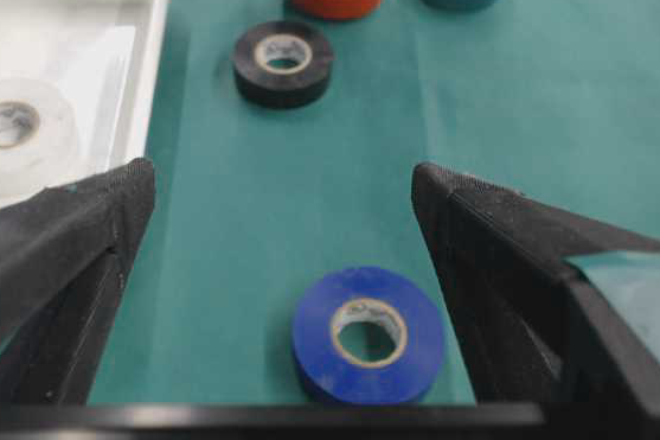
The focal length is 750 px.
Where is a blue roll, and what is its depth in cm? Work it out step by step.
Pixel: (371, 294)
Opposite edges: (292, 335), (443, 335)
Size in the image = 443 - 292 = 151 px
Actual size: about 7.5 cm
Distance = focal length * actual size / size in the image = 750 * 7.5 / 151 = 37.3 cm
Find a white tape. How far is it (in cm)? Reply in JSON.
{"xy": [10, 136], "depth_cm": 44.9}
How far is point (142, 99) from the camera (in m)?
0.436
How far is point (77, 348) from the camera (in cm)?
12.8
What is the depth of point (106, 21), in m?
0.537
